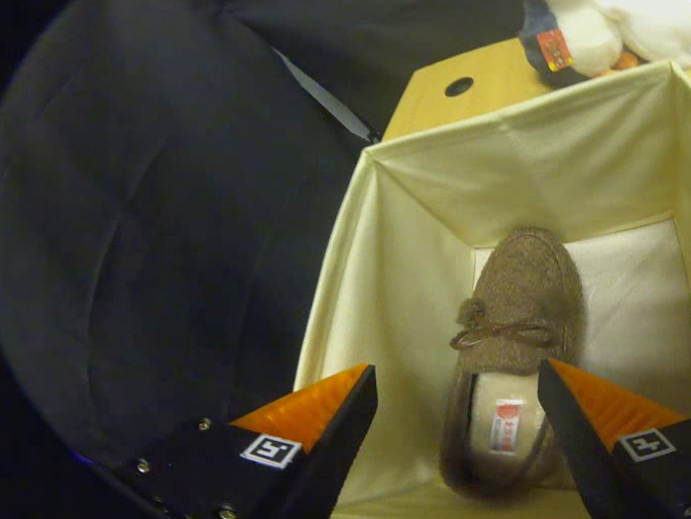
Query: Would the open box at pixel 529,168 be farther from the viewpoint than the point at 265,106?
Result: no
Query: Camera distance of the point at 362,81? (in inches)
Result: 30.5 inches
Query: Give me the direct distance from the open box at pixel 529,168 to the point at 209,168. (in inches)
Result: 29.7 inches
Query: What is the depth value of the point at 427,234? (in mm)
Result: 259 millimetres
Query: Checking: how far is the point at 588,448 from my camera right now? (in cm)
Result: 6.2 centimetres
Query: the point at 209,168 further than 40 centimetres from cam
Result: yes
